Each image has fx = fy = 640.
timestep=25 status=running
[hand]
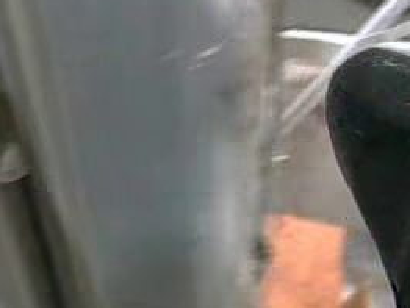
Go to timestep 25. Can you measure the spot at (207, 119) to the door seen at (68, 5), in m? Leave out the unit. 0.031
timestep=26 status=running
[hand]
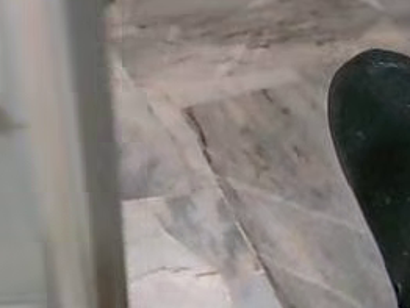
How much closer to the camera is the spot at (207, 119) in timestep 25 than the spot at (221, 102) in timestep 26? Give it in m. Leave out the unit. 1.326
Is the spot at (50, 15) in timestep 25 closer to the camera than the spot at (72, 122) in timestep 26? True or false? true
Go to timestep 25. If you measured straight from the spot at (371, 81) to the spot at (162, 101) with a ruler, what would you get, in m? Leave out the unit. 0.031
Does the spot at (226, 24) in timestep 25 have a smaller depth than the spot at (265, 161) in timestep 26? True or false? true
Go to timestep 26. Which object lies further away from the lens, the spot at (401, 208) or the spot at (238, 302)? spot at (238, 302)
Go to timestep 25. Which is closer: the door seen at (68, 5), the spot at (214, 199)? door seen at (68, 5)
